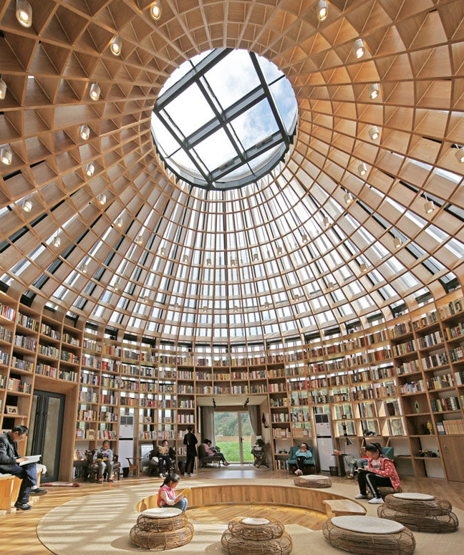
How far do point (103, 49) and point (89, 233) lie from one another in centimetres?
560

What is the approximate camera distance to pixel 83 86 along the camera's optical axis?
629 cm

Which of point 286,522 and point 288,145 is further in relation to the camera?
point 288,145

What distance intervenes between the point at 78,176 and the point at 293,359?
10123 millimetres

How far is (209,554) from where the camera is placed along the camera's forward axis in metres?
4.23

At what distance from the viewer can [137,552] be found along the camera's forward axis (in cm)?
424

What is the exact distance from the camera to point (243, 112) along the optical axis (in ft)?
33.7

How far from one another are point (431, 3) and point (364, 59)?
1.15 m

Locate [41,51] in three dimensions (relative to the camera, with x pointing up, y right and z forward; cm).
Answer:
(348, -293, 558)

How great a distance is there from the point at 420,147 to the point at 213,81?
5.26 meters

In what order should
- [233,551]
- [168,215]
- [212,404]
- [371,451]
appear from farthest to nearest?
[212,404] → [168,215] → [371,451] → [233,551]

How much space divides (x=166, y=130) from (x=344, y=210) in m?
5.74

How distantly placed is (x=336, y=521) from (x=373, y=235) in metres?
8.02

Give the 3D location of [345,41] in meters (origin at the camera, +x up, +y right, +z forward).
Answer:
(3.90, 1.86, 6.29)

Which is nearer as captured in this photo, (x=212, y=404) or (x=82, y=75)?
(x=82, y=75)

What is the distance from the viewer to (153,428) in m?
13.5

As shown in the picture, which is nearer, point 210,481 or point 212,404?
point 210,481

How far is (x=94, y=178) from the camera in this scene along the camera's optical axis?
897cm

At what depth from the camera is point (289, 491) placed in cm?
940

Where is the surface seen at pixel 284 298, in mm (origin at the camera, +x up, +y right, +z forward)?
(-814, 2013, 14503)

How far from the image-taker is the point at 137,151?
9498mm

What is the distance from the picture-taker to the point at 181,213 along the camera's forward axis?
40.6 ft

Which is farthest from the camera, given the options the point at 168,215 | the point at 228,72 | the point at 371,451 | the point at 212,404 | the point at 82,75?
the point at 212,404
